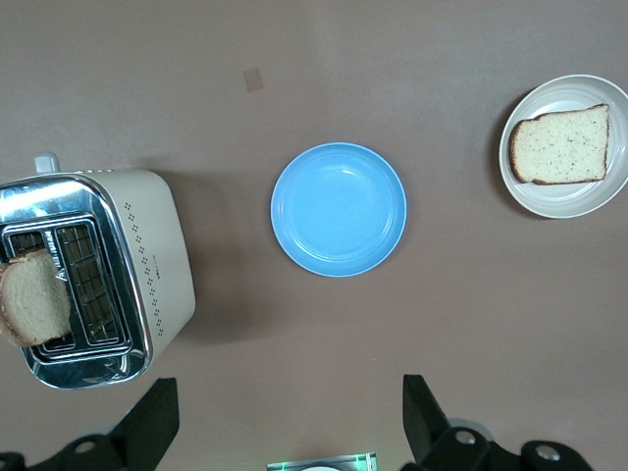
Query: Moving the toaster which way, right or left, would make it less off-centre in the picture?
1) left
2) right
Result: 2
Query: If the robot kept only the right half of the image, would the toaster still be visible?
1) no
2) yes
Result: 1
